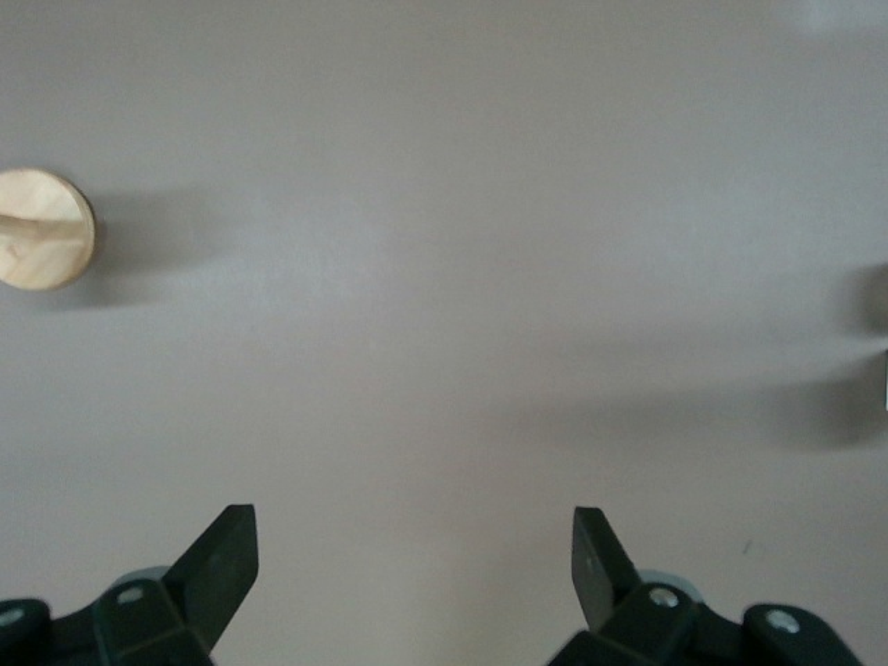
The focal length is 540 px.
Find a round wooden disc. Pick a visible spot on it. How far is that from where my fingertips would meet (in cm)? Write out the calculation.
Where the fingertips would meet: at (414, 542), depth ≈ 16.4 cm
Round wooden disc: at (47, 225), depth ≈ 58.5 cm
Forward = object depth - fingertip depth = 58.5 - 16.4 = 42.1 cm
Right of the fingertips ≈ -42.9 cm
Down from the fingertips ≈ -18.7 cm
Straight-line distance = √(forward² + right² + down²) = √(42.1² + (-42.9)² + (-18.7)²) = 62.9 cm
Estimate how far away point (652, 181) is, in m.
0.591
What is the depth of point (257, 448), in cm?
61.6
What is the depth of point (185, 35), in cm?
57.8
